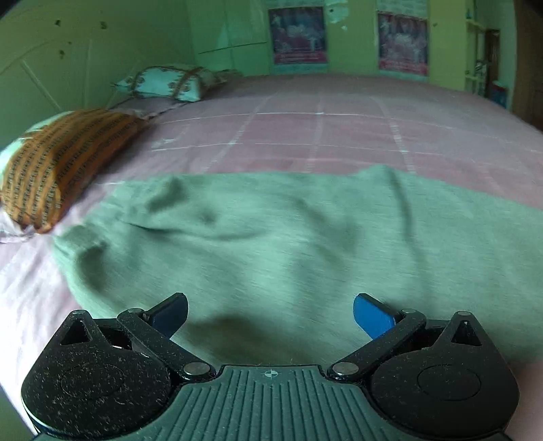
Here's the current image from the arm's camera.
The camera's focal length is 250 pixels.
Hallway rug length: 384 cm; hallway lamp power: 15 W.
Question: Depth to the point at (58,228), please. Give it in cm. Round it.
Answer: 29

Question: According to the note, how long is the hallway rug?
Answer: 384 cm

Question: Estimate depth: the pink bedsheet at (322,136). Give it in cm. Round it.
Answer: 40

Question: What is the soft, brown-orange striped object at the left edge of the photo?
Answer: a pillow

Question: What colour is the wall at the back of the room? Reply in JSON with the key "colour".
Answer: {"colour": "green"}

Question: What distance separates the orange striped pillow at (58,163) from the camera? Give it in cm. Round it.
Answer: 32

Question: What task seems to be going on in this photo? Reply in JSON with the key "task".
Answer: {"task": "handling or folding a cloth item on a bed"}

